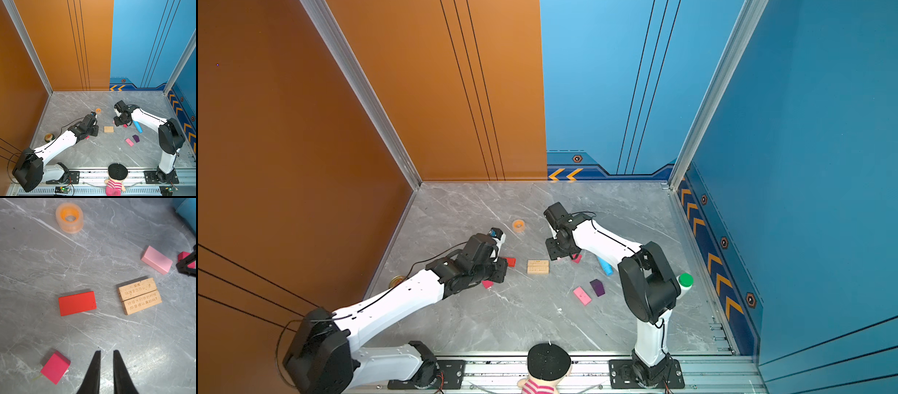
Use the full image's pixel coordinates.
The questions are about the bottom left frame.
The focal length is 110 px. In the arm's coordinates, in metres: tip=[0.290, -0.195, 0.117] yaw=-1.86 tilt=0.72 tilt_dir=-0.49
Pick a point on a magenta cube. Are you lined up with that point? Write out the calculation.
Magenta cube: pixel (55, 367)
Where the gripper would land, going straight down: (96, 339)
Gap right in the image ≈ -0.062 m
Gap up in the image ≈ -0.033 m
Image right, in the arm's axes = (cos(yaw), sin(yaw)) = (cos(-1.86), sin(-1.86)) = (-0.285, -0.958)
Image up, in the arm's axes = (-sin(yaw), cos(yaw)) = (0.958, -0.285)
Move = gap right × image right + gap up × image up = -0.062 × (-0.285, -0.958) + (-0.033) × (0.958, -0.285) = (-0.014, 0.069) m
Target = tip + move = (0.290, -0.195) + (-0.014, 0.069) = (0.276, -0.126) m
Length of the move = √((-0.014)² + 0.069²) = 0.070 m
Lined up (within 0.02 m)? 0.070 ≥ 0.02, so no
